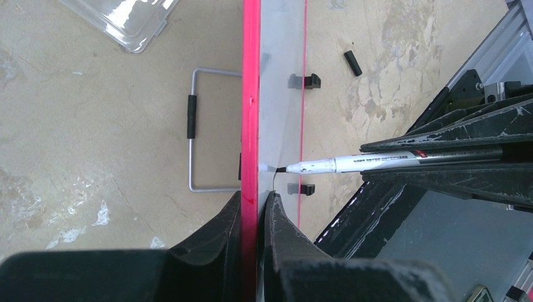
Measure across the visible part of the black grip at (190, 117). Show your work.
True size ≈ 5.2 cm
Edges: (190, 138), (192, 95)
Apparent size = √((192 - 190)² + (138 - 95)²) = 43 px
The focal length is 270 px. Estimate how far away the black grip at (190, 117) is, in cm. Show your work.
Distance = focal length · true size / apparent size = 270 · 5.2 / 43 = 32.7 cm
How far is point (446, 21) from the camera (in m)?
0.48
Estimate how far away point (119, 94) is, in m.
0.30
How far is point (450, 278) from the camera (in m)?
0.55
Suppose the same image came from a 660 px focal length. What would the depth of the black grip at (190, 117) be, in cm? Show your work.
Distance = focal length · true size / apparent size = 660 · 5.2 / 43 = 79.8 cm
